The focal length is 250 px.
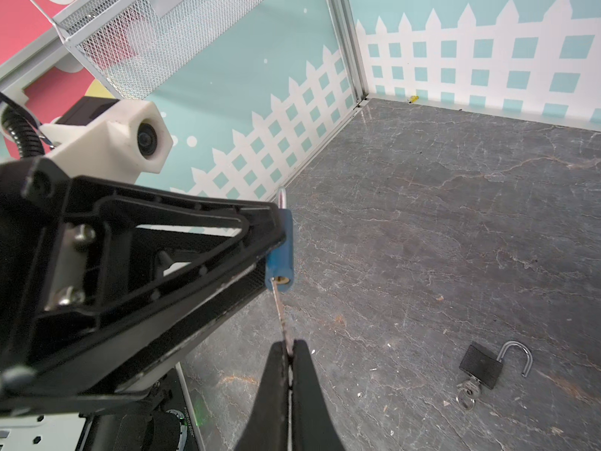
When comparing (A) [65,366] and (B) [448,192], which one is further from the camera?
(B) [448,192]

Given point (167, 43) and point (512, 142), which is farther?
point (512, 142)

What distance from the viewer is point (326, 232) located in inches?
19.22

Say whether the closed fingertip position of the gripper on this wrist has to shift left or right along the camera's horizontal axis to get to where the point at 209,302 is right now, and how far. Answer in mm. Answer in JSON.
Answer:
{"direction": "left", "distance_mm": 33}

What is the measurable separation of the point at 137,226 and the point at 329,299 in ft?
1.132

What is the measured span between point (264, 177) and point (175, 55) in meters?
0.356

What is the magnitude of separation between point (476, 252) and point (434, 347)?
0.137m

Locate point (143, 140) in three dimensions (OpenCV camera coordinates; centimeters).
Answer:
(-9.2, -4.7, 14.3)

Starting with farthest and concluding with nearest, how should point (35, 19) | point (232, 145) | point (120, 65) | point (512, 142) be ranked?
point (232, 145) > point (512, 142) > point (35, 19) > point (120, 65)

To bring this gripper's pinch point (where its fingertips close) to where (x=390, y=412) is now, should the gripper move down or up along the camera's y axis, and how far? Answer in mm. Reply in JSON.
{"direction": "down", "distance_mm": 158}

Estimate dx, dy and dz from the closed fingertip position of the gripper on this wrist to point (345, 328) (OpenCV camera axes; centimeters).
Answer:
(7.1, 9.4, 28.3)

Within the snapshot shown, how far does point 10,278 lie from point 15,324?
15mm

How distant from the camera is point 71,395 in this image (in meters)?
0.076

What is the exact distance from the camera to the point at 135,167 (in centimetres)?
14.2

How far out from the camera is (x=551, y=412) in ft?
0.858

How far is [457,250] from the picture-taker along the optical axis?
374mm

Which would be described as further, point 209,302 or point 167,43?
point 167,43

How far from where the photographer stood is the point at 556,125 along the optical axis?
41.4 centimetres

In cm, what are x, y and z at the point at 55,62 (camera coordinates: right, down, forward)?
(-34.7, -21.6, 33.4)

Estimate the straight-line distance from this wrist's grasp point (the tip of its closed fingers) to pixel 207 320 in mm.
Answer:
36

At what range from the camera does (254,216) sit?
9.7 centimetres

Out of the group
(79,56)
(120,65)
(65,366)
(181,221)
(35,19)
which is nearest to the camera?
(65,366)

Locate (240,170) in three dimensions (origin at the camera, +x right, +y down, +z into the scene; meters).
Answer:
(-0.148, -0.127, 0.610)

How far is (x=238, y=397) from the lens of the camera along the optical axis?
15.33 inches

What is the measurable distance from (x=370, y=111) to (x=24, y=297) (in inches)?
27.03

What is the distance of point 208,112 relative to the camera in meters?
0.509

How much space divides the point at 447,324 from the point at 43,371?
0.378 meters
